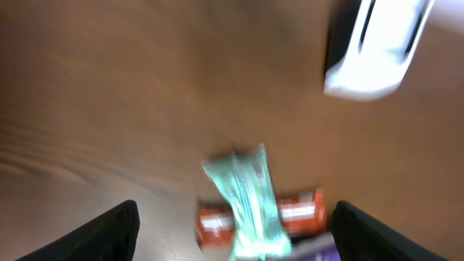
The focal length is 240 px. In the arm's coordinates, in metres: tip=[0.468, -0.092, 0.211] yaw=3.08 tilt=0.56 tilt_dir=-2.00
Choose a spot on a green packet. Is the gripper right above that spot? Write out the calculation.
Green packet: at (237, 172)
Where the gripper would land: (195, 166)
Gap right in the picture: about 0.046 m
Gap up in the picture: about -0.003 m
Picture right, in the arm's axes = (cos(yaw), sin(yaw)) = (cos(3.08), sin(3.08)) = (-0.998, 0.062)
Picture up, in the arm's axes = (-sin(yaw), cos(yaw)) = (-0.062, -0.998)
Move = gap right * picture right + gap up * picture up = 0.046 * (-0.998, 0.062) + (-0.003) * (-0.062, -0.998) = (-0.046, 0.006) m
New position = tip + move = (0.468, -0.092) + (-0.046, 0.006) = (0.422, -0.086) m
Distance to move = sqrt((-0.046)^2 + 0.006^2) = 0.046 m
Lined up (within 0.02 m)? 0.046 >= 0.02, so no
